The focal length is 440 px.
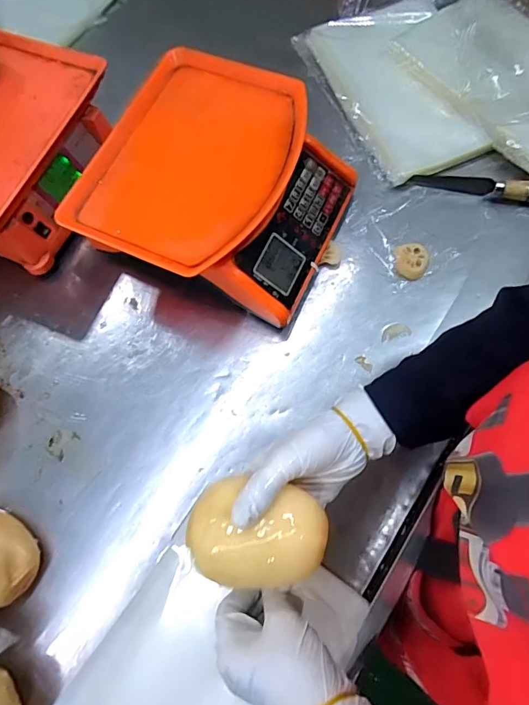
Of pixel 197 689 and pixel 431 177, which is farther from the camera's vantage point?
pixel 431 177

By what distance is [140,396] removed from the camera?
1.791ft

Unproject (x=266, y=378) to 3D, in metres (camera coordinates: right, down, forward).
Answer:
(0.003, 0.032, 0.539)

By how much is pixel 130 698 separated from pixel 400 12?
3.151 feet

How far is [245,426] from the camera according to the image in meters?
0.522

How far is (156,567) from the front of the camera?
0.475m

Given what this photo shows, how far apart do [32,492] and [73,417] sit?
97mm

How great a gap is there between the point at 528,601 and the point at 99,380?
488 mm

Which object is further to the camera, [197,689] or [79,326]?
[79,326]

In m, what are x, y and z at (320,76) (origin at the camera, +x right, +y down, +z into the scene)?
(0.084, -0.415, 0.651)

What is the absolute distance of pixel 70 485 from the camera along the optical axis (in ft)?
1.698

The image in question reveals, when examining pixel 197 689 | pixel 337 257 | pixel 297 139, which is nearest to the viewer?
pixel 197 689

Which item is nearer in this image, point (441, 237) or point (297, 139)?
point (297, 139)

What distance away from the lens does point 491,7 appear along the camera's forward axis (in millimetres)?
611

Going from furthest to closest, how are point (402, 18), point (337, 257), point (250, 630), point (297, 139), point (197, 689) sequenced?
point (402, 18), point (337, 257), point (297, 139), point (197, 689), point (250, 630)

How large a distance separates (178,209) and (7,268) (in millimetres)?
291

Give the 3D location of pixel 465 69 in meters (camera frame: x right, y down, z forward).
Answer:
(0.272, -0.383, 0.589)

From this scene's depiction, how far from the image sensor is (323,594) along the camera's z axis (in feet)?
1.431

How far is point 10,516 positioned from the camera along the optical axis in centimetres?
49.5

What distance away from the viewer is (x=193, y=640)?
1.488 ft

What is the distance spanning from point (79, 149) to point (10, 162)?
97mm

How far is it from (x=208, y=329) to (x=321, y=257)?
0.584 feet

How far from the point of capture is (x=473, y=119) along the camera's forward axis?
23.20 inches
